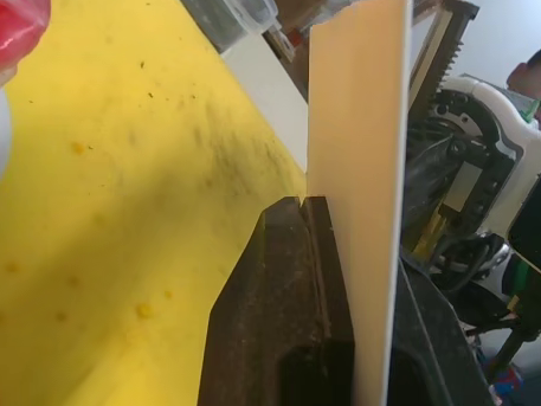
Operator: What's the depth of the point at (160,313) in this frame?
(A) 10 centimeters
(B) 19 centimeters
Robot: B
Operator: what is distance of the point at (485,226) to the camera
(A) 37 centimeters
(B) 18 centimeters
(C) 162 centimeters
(D) 78 centimeters
Robot: B
Operator: Compare the depth of the point at (504,205) and the point at (225,159); which is closer to the camera?
(A) the point at (504,205)
(B) the point at (225,159)
Robot: A
Operator: The point at (504,205) and the point at (485,226): distance in centimetres? No need to be exact.
Robot: 1 centimeter
Operator: What's the spatial distance between the point at (160,313) and the point at (139,375)?
(A) 1 centimeter
(B) 3 centimeters
Robot: B
Operator: Compute the depth of the point at (114,303) in camera coordinates.
(A) 17 centimeters
(B) 11 centimeters
(C) 27 centimeters
Robot: A
Operator: Depth reading at the point at (139,375)?
(A) 10 centimeters
(B) 17 centimeters
Robot: B
Operator: Depth to the point at (135,322), please.
(A) 33 centimeters
(B) 18 centimeters
Robot: B
